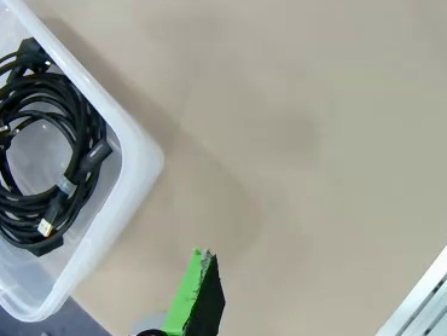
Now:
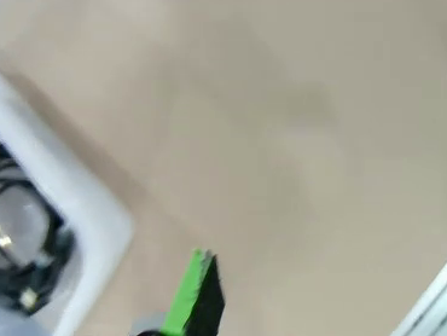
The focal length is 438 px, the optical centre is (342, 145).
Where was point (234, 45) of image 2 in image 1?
out of view
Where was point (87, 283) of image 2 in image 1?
[119, 194]
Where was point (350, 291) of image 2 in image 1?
[383, 230]
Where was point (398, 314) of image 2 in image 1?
[430, 256]
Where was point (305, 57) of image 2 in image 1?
[343, 1]
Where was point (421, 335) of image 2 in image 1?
[441, 303]
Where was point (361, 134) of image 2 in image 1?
[396, 73]
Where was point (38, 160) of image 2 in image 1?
[79, 70]
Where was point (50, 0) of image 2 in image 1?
out of view
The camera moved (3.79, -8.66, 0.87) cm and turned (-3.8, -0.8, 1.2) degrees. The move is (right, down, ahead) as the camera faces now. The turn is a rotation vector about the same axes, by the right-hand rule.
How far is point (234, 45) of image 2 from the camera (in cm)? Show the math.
Match in image 1: out of view, so can't triangulate
Depth by eye ~ 39.3 cm
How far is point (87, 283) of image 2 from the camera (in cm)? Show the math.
Match in image 1: (119, 194)
Lens distortion: too large to triangulate
Depth by eye ~ 28.8 cm
